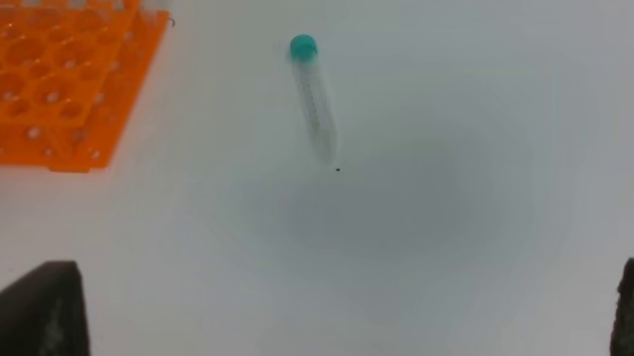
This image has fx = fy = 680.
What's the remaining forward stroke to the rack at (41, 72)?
Looks like 38.3 cm.
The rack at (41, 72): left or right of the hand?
My answer: left.
